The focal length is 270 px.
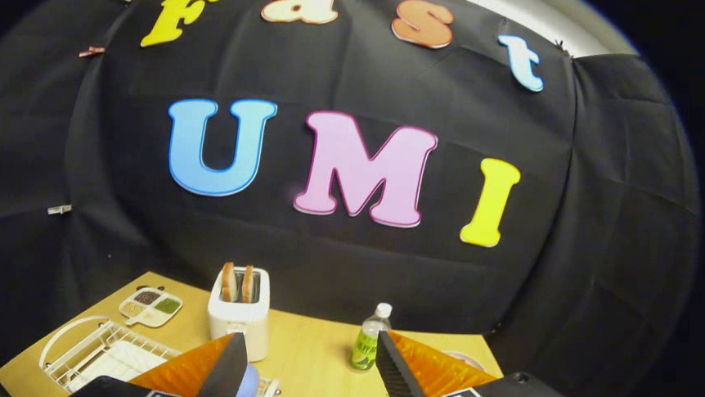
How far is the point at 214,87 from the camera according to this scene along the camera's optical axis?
62.3cm

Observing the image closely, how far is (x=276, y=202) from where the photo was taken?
2.268ft

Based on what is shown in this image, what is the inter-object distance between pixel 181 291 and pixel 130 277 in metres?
0.314

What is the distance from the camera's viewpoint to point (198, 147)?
0.645m

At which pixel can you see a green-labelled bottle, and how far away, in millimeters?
(368, 339), 452 millimeters

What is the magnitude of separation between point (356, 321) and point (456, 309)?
0.355m

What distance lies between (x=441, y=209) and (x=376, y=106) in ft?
1.200

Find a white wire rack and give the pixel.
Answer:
(101, 353)

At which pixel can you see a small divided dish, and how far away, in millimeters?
(152, 305), 494 millimeters

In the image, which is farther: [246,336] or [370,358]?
[370,358]

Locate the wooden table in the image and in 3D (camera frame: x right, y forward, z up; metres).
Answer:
(311, 382), at (-0.070, 0.412, -0.421)

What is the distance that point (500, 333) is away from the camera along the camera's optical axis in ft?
2.718

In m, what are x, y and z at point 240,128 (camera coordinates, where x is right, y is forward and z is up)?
(-0.291, 0.650, 0.224)

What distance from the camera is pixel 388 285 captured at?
0.758 metres

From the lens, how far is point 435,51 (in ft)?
2.186

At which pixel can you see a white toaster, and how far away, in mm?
(239, 312), 413 mm

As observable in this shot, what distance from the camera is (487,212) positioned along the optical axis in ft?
2.475

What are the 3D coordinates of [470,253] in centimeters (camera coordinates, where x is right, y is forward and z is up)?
(37.7, 77.1, -18.4)

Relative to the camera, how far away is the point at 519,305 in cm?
80.8

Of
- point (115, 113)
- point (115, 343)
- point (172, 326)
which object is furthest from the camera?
point (115, 113)

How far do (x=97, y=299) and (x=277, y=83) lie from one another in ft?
3.493

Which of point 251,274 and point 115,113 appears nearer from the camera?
point 251,274
